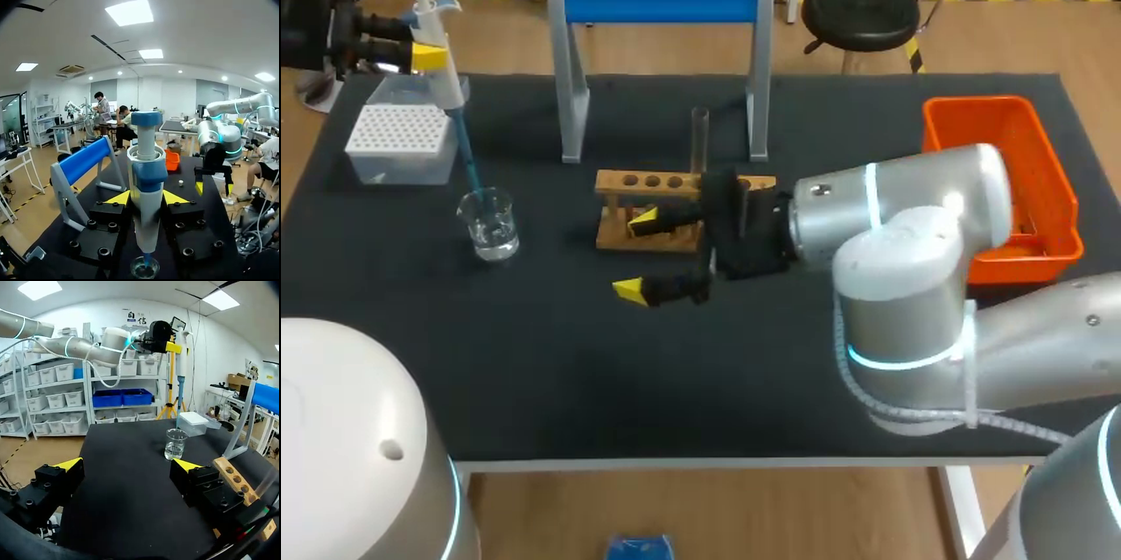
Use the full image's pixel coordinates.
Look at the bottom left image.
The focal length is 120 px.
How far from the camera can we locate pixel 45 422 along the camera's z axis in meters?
1.55

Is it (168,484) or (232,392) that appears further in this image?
(232,392)

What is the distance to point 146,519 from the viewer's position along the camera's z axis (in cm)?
18.4

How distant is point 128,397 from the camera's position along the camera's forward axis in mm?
1659

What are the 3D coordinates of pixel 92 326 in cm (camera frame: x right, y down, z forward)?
(-80.3, -170.6, 161.9)

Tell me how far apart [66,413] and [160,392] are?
1.80 metres

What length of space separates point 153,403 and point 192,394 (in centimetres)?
119.9

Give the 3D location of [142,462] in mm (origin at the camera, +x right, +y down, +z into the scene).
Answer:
(11, 125, 355)

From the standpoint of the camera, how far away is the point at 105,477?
29.0cm

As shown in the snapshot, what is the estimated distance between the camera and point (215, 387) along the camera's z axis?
76.90 inches

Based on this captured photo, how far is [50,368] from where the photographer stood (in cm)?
131.8

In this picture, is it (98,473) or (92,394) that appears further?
(92,394)

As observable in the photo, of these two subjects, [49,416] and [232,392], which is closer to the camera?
[232,392]

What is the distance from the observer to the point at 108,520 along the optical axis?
0.18 metres

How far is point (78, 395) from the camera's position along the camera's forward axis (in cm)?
160.5

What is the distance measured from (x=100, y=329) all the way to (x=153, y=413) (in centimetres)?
184.3

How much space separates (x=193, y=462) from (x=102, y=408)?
60.64 inches
